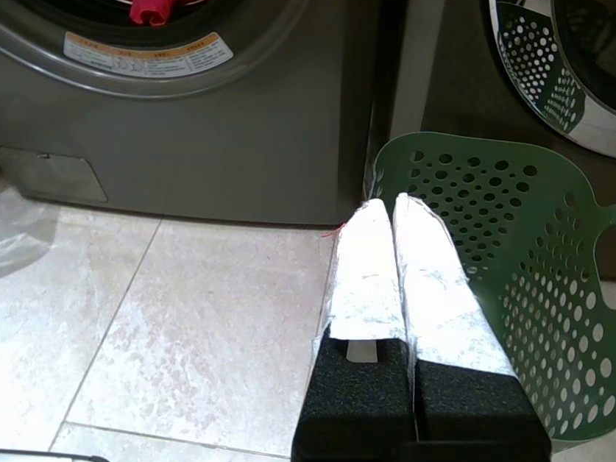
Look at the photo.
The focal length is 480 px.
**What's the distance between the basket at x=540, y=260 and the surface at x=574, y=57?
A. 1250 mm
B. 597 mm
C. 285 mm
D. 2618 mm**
C.

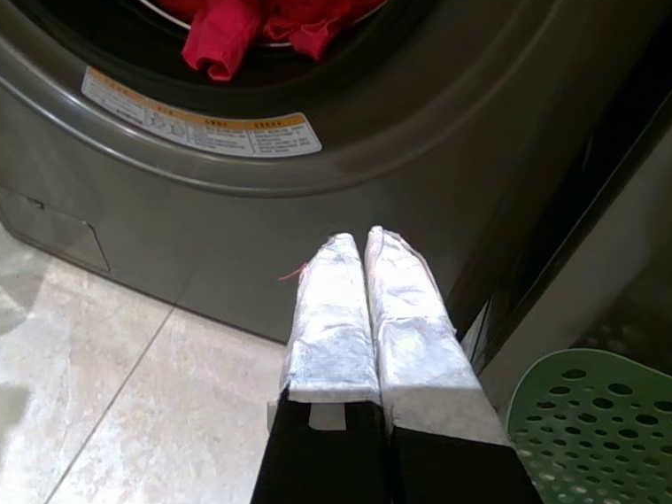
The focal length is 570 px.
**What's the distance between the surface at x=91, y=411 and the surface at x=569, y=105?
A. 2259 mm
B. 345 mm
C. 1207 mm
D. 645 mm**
D.

